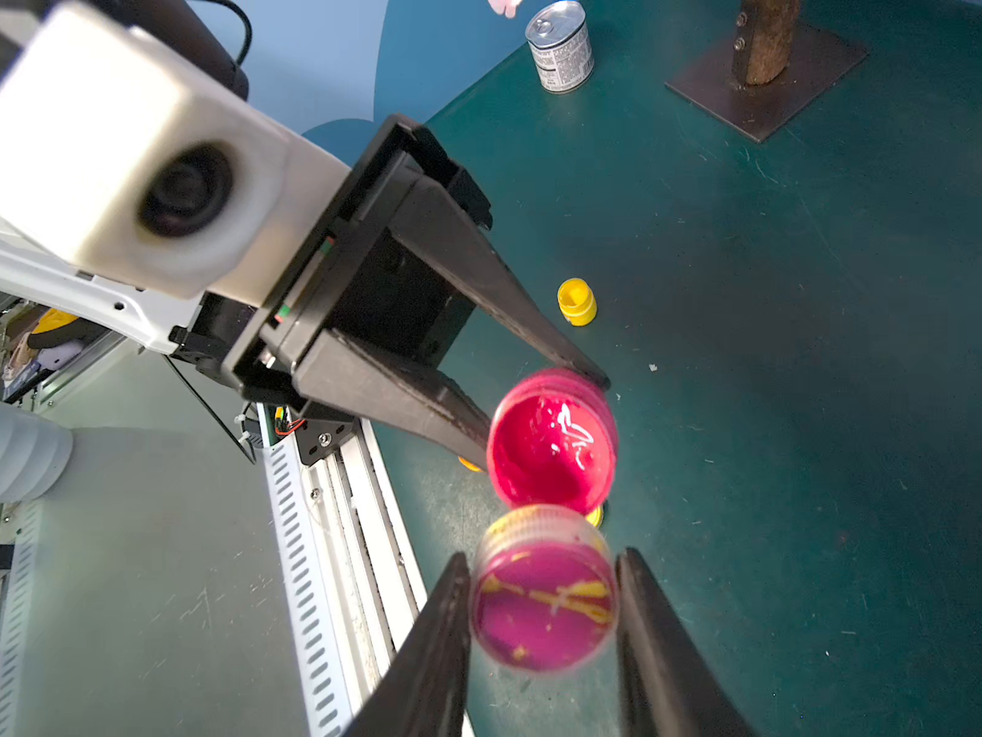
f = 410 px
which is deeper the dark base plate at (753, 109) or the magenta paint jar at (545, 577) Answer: the dark base plate
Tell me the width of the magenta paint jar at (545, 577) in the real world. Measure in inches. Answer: 1.1 inches
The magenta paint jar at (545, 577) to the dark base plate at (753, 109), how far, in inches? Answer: 19.7 inches
